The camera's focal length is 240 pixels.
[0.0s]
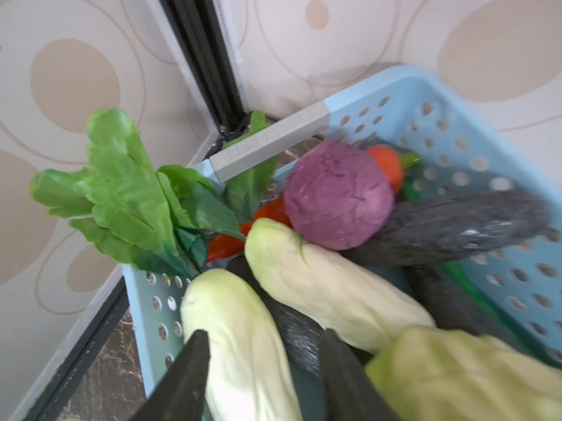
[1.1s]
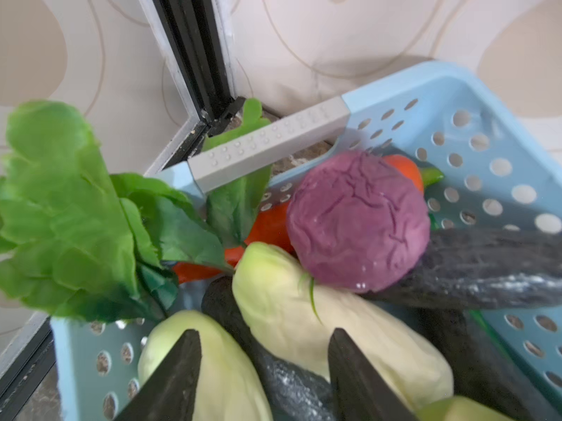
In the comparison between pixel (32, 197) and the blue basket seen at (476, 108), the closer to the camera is pixel (32, 197).
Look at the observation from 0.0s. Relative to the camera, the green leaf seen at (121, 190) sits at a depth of eleven centimetres.
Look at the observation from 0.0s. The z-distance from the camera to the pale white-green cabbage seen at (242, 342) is eleven centimetres.
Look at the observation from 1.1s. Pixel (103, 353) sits nine centimetres from the camera.
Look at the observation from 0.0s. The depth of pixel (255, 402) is eleven centimetres.
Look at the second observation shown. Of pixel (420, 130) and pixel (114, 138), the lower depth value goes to pixel (420, 130).
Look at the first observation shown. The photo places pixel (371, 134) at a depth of nineteen centimetres.
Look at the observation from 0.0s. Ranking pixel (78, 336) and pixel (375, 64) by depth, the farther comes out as pixel (78, 336).
